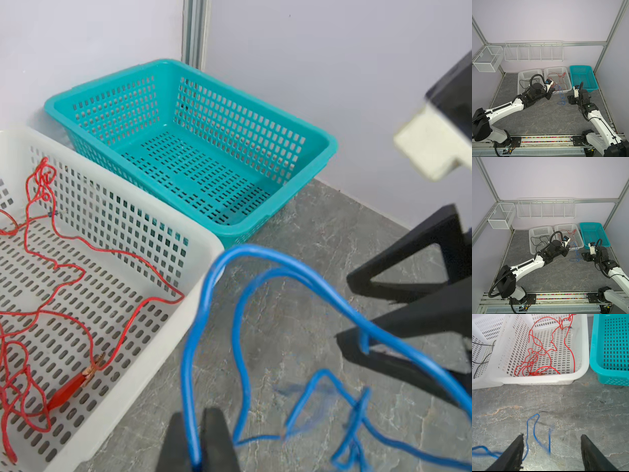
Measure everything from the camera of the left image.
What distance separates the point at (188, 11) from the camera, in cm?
62.9 cm
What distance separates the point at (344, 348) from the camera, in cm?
20.3 cm
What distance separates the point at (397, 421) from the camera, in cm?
36.1 cm
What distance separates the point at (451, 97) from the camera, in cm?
15.9 cm
